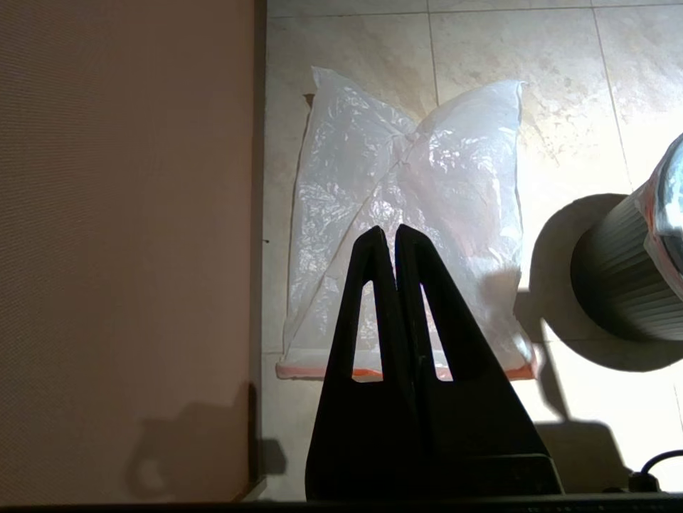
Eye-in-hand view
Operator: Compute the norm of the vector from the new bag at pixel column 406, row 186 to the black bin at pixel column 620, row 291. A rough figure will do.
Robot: approx. 316 millimeters
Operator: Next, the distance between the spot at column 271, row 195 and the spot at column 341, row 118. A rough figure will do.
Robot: approx. 176 millimeters
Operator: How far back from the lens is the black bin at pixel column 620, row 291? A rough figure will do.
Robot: approx. 591 millimeters
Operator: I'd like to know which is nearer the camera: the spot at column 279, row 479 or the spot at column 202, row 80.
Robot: the spot at column 202, row 80
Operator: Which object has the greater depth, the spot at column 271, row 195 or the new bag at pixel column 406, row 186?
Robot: the spot at column 271, row 195
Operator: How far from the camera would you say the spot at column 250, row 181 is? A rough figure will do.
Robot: approx. 728 millimeters
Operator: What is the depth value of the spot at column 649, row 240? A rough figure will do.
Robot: approx. 467 millimeters
